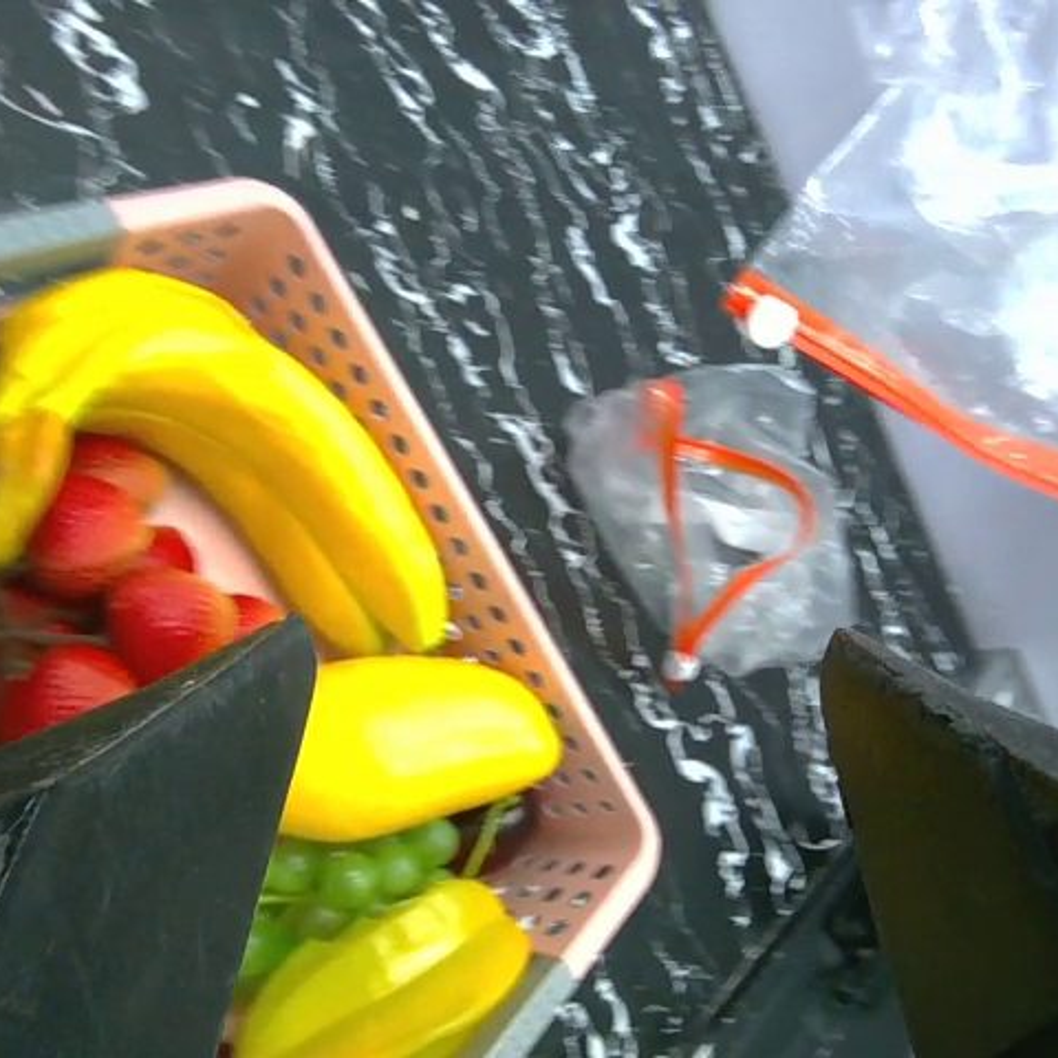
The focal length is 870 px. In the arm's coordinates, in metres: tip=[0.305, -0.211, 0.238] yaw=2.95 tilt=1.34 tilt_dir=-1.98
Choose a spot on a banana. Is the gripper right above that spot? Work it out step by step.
Banana: at (258, 430)
Where the gripper would land: (142, 759)
Offset right in the picture ≈ -0.002 m
Offset up in the picture ≈ 0.105 m
Picture right, in the arm's axes = (cos(yaw), sin(yaw)) = (cos(2.95), sin(2.95)) = (-0.982, 0.190)
Picture up, in the arm's axes = (-sin(yaw), cos(yaw)) = (-0.190, -0.982)
Move = offset right · picture right + offset up · picture up = -0.002 · (-0.982, 0.190) + 0.105 · (-0.190, -0.982) = (-0.018, -0.103) m
Goal = tip + move = (0.305, -0.211) + (-0.018, -0.103) = (0.287, -0.314) m
Distance to move = √((-0.018)² + (-0.103)²) = 0.105 m
Lined up (within 0.02 m)? 0.105 ≥ 0.02, so no
